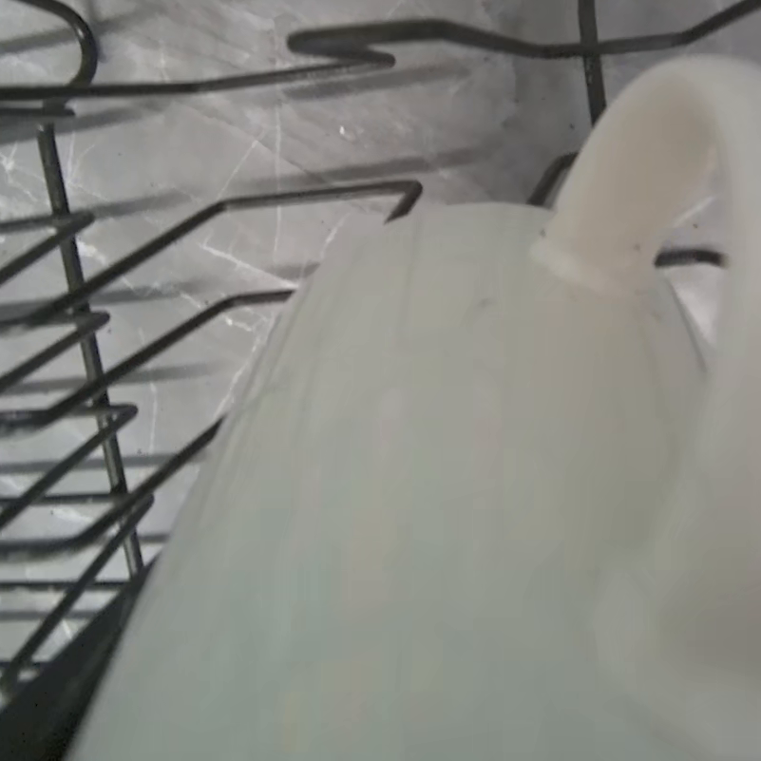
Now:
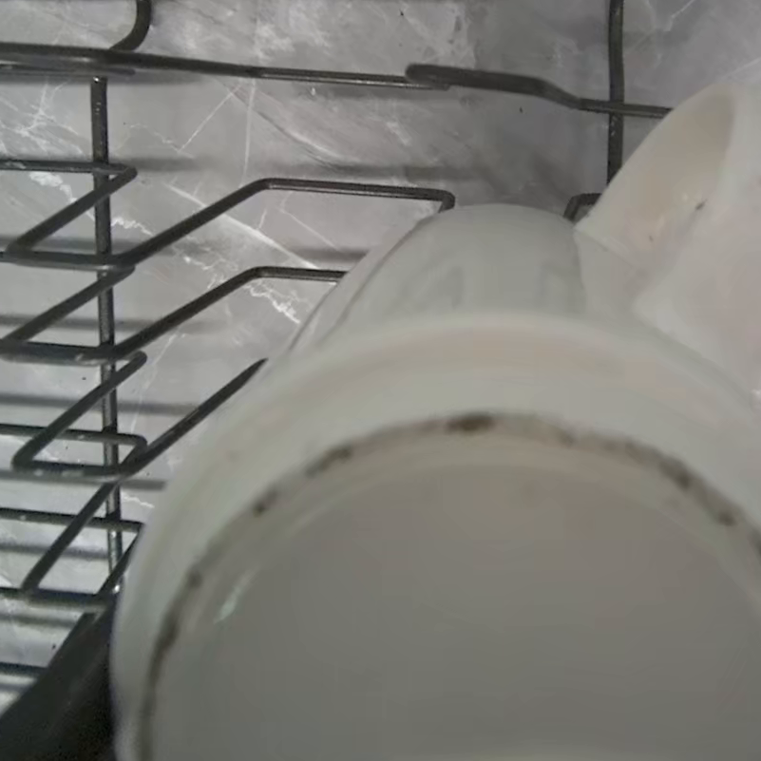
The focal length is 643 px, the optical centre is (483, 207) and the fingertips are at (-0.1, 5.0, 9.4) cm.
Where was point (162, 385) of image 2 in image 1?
[168, 436]
